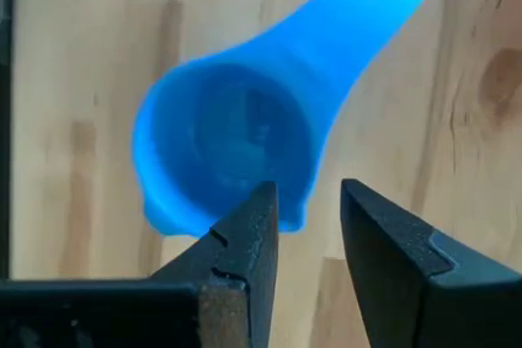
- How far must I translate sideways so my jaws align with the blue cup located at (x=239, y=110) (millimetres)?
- 28 millimetres to the left.
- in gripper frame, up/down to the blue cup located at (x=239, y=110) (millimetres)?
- 2 millimetres up.
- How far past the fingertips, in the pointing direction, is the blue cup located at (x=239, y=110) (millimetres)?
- About 71 millimetres.
